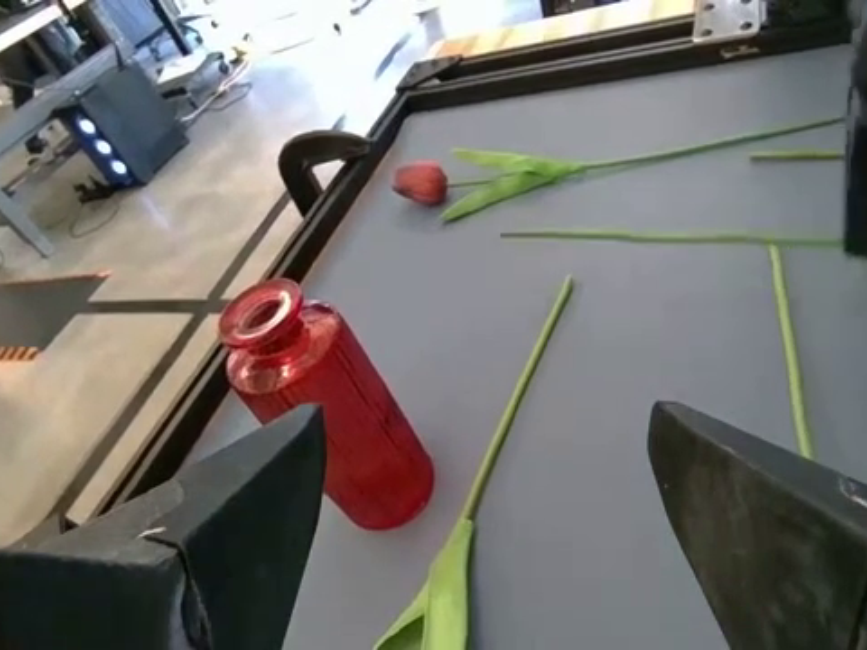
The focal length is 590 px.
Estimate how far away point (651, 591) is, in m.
0.232
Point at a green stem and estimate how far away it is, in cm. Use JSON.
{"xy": [566, 287], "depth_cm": 36.1}
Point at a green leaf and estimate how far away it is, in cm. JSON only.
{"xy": [513, 183], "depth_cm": 45.0}
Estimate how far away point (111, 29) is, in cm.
311.5
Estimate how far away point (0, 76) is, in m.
2.913
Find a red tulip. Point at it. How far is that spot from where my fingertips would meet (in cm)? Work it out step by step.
Where the fingertips would meet: at (488, 432), depth ≈ 11.0 cm
Red tulip: at (421, 179), depth ≈ 46.7 cm
Forward = object depth − fingertip depth = 46.7 − 11.0 = 35.7 cm
Right of the fingertips ≈ -2.0 cm
Down from the fingertips ≈ -13.9 cm
Straight-line distance = √(forward² + right² + down²) = √(35.7² + (-2.0)² + (-13.9)²) = 38.4 cm
